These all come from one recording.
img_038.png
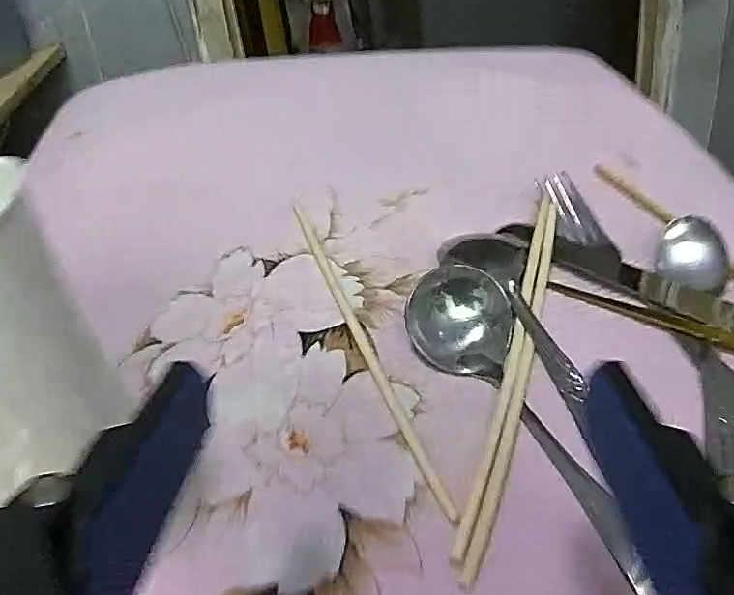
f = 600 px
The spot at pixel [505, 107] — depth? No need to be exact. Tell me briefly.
39 centimetres from the camera.
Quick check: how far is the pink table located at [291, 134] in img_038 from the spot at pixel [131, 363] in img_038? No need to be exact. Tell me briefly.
Roughly 20 centimetres.
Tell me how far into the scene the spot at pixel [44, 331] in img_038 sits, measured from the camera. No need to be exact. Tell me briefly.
I'd say 13 centimetres.
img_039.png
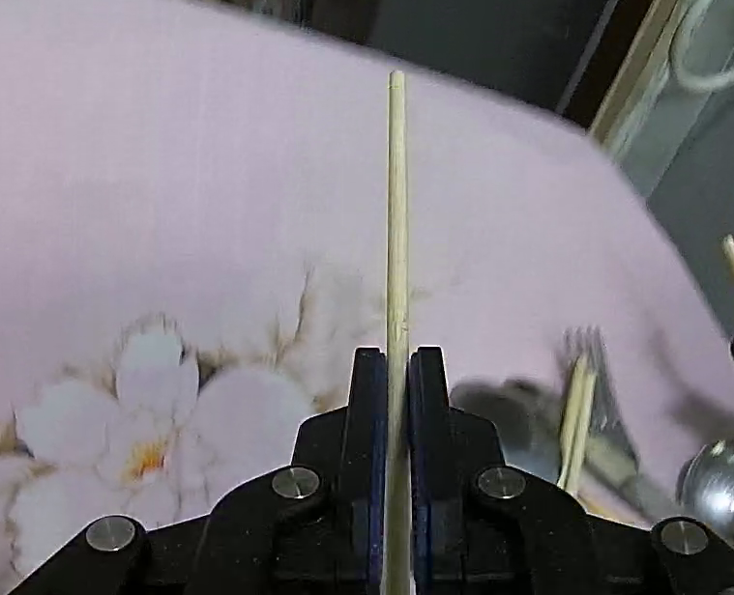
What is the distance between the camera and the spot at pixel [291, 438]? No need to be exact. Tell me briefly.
Approximately 19 centimetres.
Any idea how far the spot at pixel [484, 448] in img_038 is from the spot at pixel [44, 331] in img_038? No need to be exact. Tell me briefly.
My estimate is 15 centimetres.
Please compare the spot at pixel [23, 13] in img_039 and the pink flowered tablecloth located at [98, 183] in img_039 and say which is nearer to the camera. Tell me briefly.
Closer: the pink flowered tablecloth located at [98, 183] in img_039
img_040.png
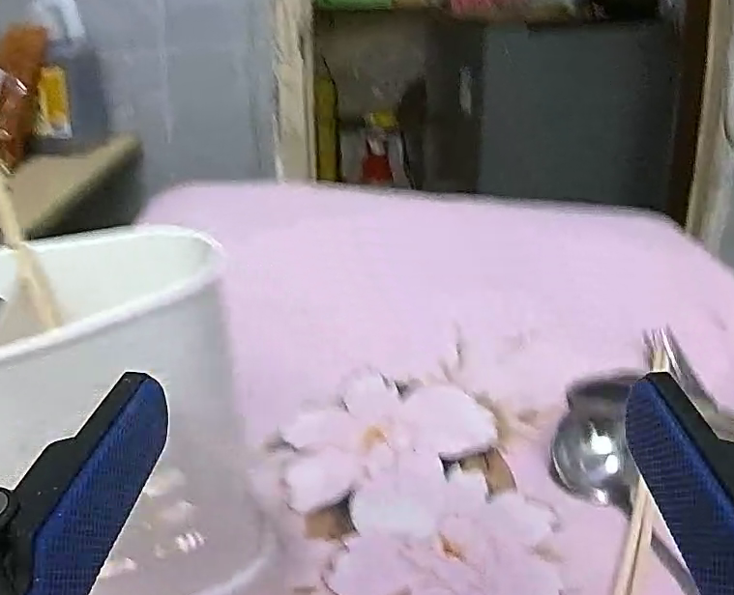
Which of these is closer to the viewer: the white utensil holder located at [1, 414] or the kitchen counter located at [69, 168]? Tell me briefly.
The white utensil holder is closer.
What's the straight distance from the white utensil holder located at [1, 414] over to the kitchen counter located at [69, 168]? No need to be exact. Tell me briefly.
Roughly 65 centimetres.
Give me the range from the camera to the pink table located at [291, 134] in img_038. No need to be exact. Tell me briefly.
I'd estimate 39 centimetres.
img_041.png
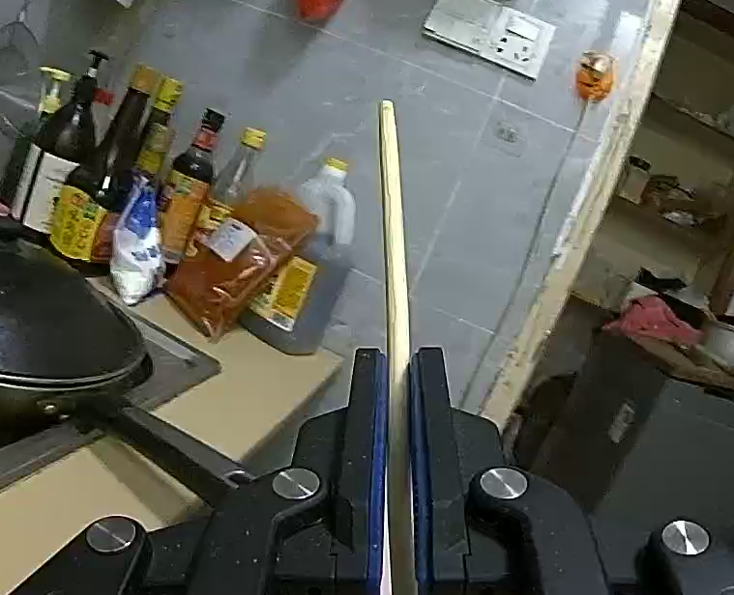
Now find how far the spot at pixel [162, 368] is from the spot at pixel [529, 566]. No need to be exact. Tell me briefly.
Estimated: 55 centimetres.
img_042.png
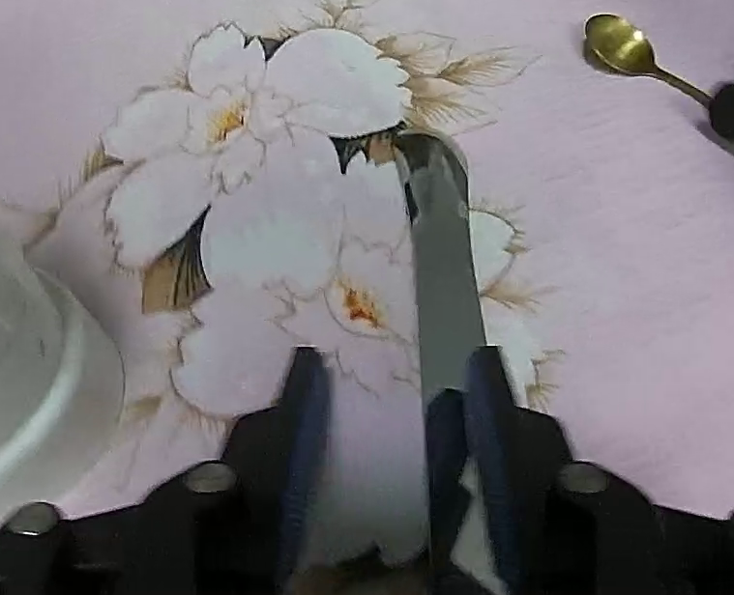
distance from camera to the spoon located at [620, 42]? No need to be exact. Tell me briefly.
It's about 18 centimetres away.
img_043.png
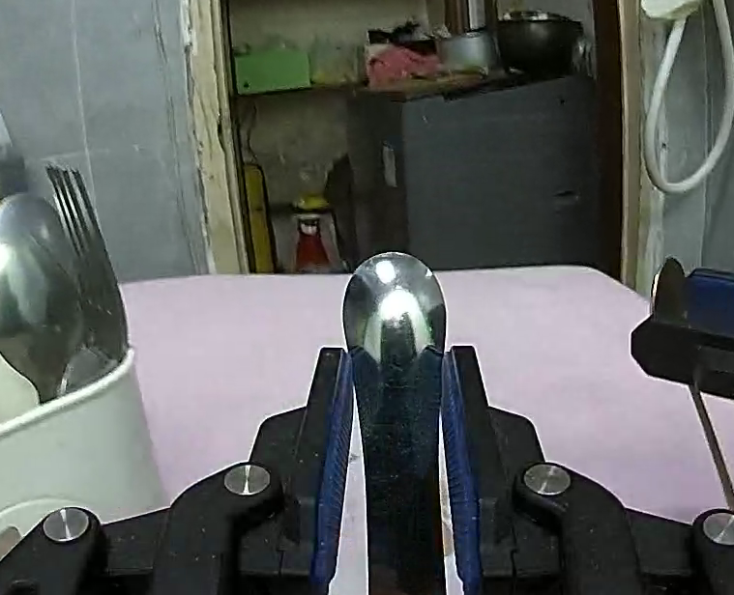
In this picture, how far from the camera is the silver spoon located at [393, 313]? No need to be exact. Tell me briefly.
Looks like 13 centimetres.
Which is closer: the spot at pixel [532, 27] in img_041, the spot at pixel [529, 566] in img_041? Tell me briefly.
Should be the spot at pixel [529, 566] in img_041.
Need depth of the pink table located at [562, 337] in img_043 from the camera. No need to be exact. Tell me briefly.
The camera is 41 centimetres from the pink table located at [562, 337] in img_043.
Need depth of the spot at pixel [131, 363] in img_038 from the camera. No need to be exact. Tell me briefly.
It's 26 centimetres away.
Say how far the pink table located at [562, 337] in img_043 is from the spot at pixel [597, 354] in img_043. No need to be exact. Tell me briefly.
Roughly 3 centimetres in a straight line.
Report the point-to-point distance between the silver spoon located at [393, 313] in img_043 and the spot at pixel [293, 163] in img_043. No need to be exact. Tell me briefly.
205 centimetres or so.
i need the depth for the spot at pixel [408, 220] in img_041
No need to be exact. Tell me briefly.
Maybe 81 centimetres.
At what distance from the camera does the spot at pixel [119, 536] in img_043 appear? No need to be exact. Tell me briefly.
Looks like 8 centimetres.
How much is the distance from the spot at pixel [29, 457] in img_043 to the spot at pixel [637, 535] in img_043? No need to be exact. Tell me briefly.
Approximately 13 centimetres.
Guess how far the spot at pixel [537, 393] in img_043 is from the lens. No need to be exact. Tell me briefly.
Its depth is about 35 centimetres.
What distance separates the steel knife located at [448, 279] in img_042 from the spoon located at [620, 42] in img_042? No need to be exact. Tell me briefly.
They're about 11 centimetres apart.
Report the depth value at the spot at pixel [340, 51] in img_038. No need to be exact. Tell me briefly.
I'd say 168 centimetres.
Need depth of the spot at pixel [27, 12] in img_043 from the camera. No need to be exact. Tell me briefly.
About 68 centimetres from the camera.
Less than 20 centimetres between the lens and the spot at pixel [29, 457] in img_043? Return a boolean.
True
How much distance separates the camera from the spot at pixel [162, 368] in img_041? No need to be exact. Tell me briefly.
Depth: 57 centimetres.
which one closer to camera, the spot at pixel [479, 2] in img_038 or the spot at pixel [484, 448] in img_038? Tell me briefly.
The nearer one is the spot at pixel [484, 448] in img_038.
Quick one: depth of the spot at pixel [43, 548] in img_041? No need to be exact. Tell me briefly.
About 28 centimetres from the camera.
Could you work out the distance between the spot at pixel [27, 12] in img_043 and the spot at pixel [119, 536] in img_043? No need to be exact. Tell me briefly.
roughly 87 centimetres
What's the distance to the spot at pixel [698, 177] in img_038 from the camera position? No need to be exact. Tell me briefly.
I'd say 31 centimetres.
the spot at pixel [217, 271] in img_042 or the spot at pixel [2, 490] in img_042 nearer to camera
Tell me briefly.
Should be the spot at pixel [2, 490] in img_042.
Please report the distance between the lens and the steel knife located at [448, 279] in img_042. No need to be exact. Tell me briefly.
Its depth is about 15 centimetres.
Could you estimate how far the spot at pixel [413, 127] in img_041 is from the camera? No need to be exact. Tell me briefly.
Approximately 79 centimetres.
